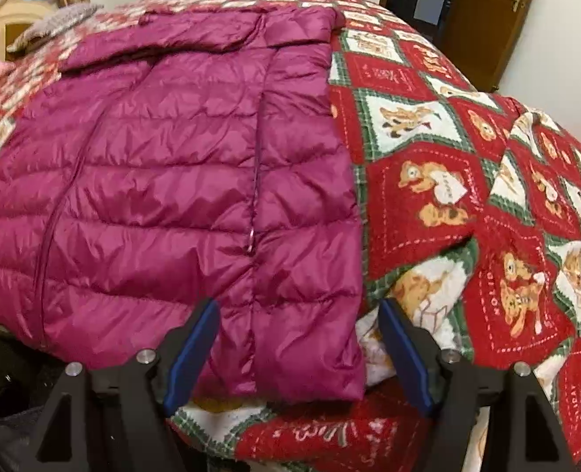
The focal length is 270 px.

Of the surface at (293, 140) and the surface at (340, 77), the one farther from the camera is the surface at (340, 77).
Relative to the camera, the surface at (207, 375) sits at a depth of 0.129 m.
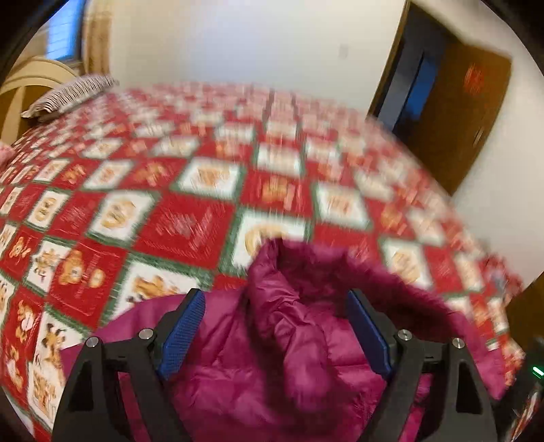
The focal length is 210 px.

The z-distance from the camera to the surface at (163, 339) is 0.068 m.
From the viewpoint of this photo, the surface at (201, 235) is 0.215 m away.
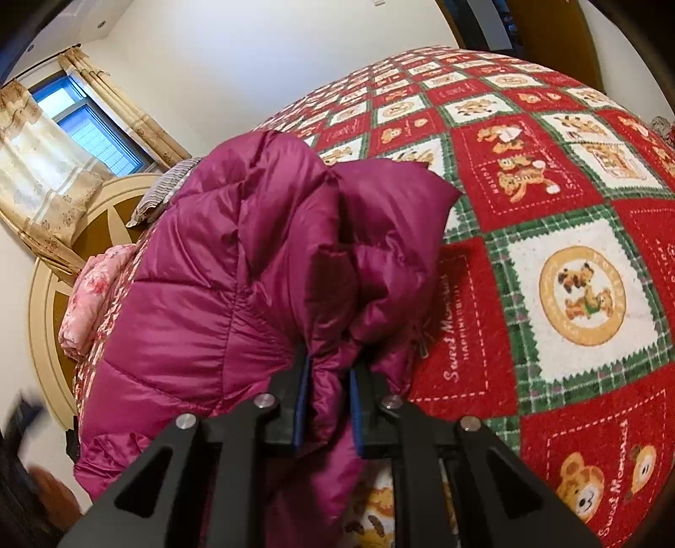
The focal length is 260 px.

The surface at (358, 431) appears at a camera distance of 0.065 m.
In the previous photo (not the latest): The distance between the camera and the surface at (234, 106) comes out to 0.574 m.
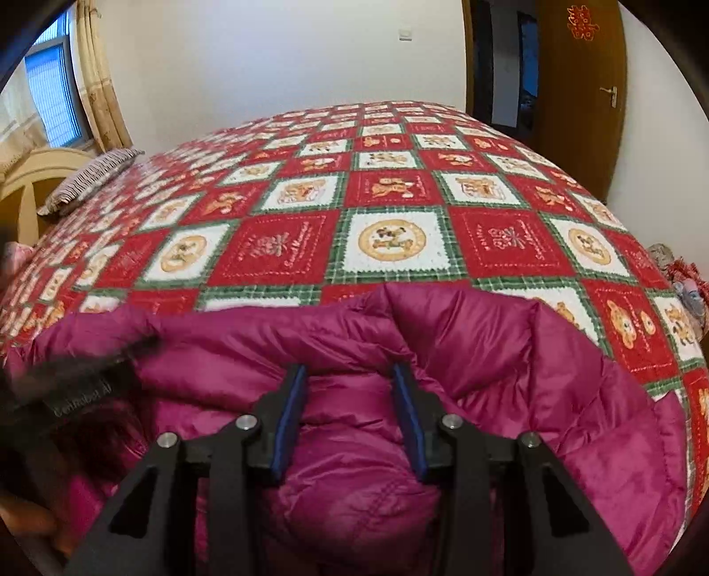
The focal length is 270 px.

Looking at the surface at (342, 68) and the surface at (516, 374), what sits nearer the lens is the surface at (516, 374).
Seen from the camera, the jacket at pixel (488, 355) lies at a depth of 0.101 m.
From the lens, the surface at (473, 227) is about 0.196 m away.
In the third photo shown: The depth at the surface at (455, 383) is 0.094 m.
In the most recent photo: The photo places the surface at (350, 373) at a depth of 0.114 m.
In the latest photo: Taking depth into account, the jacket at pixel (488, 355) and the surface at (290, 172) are 0.314 m apart.
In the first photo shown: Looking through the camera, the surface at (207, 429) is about 0.131 m away.
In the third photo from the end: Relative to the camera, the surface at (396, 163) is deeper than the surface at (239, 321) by 0.374 m.
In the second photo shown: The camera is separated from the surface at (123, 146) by 0.321 m.
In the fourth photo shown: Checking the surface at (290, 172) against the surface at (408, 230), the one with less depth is the surface at (408, 230).
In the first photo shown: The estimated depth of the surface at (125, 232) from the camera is 0.160 m.
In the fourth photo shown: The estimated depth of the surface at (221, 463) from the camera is 0.057 m.
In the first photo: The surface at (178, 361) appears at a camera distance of 0.073 m.
